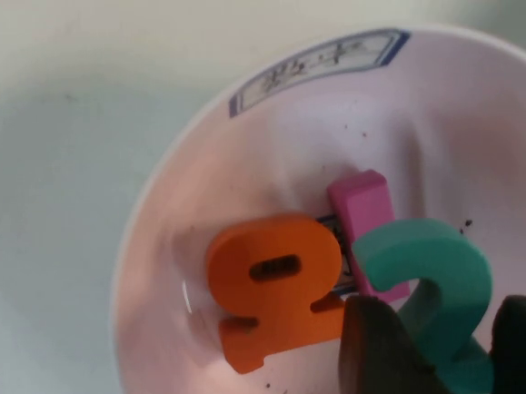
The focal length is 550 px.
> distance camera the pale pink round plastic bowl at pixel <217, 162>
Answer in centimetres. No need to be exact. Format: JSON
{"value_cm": 15}
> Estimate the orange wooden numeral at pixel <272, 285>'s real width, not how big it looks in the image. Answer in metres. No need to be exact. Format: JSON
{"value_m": 0.03}
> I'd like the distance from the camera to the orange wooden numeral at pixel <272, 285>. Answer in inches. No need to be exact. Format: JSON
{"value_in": 6}
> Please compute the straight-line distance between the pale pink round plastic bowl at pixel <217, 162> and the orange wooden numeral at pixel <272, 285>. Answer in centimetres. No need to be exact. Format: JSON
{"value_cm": 4}
